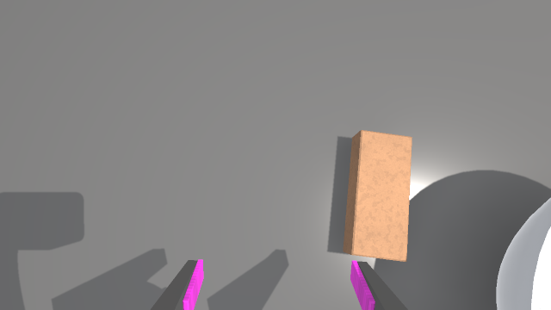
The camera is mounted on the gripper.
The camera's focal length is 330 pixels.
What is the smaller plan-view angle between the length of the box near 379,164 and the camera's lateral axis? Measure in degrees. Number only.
83
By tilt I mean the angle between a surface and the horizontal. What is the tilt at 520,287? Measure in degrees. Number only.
78
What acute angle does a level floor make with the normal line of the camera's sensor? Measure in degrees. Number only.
78
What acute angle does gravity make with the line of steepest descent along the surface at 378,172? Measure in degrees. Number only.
90
